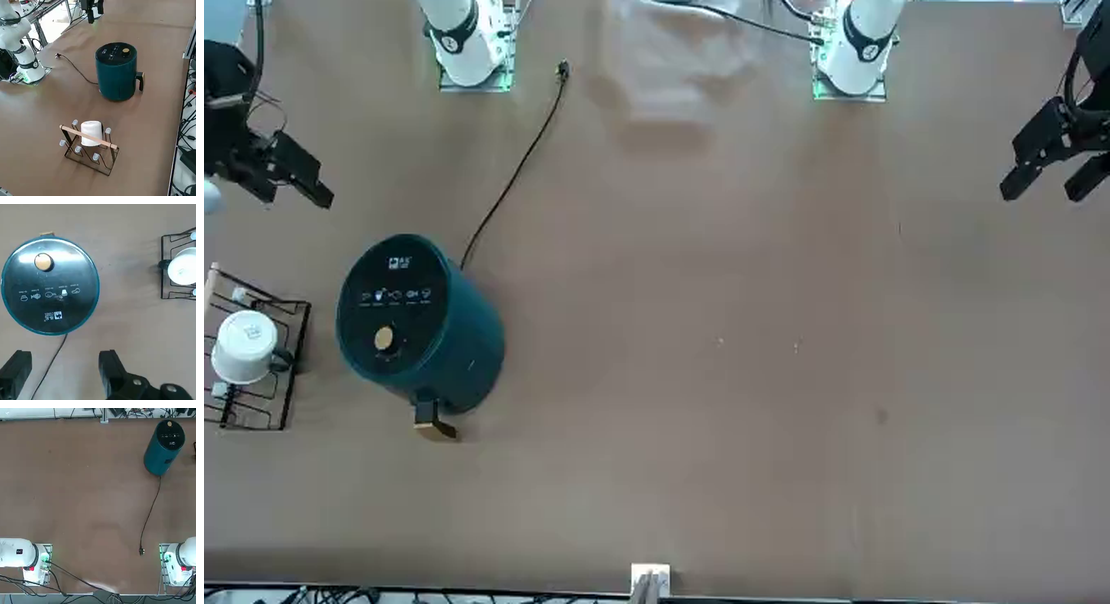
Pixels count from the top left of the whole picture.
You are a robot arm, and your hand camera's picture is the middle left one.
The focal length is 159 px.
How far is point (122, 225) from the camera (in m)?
0.554
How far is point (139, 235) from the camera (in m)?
0.558
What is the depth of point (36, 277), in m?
0.328
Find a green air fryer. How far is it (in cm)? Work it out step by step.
Position in the image: (49, 286)
Endpoints: (14, 250), (85, 321)
Apparent size = sqrt((85 - 14)**2 + (321 - 250)**2) = 100 px
Real size ~ 20.9 cm
Distance = focal length * real size / apparent size = 159 * 20.9 / 100 = 33.2 cm
